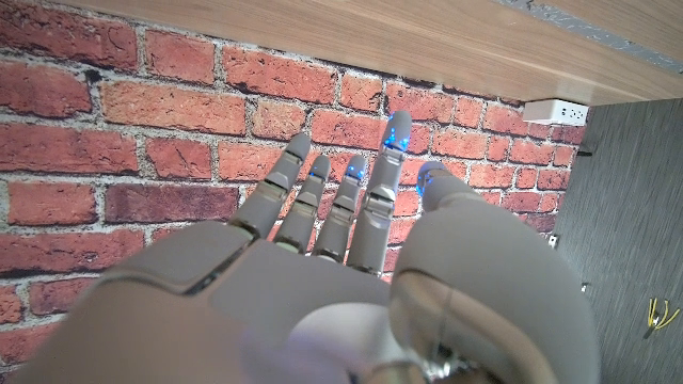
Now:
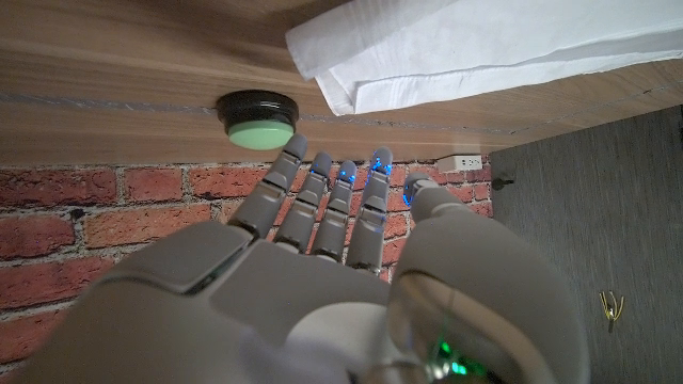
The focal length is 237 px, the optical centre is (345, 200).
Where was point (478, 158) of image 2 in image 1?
[584, 110]
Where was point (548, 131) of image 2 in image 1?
out of view
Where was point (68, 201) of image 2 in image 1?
[82, 57]
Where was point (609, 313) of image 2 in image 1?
[653, 320]
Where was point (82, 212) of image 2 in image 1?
[99, 76]
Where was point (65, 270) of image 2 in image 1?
[84, 141]
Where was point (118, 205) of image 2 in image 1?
[140, 75]
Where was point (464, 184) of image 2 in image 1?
[546, 141]
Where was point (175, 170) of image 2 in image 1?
[206, 44]
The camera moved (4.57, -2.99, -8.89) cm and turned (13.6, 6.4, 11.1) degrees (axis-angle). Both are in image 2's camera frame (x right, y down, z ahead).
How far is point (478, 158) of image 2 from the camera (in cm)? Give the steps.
In image 1: (584, 110)
Lens distortion: small, but non-square pixels can throw off triangulation
Estimated depth ≈ 79.0 cm
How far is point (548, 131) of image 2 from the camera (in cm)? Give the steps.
In image 1: out of view, so can't triangulate
Estimated depth ≈ 57.9 cm
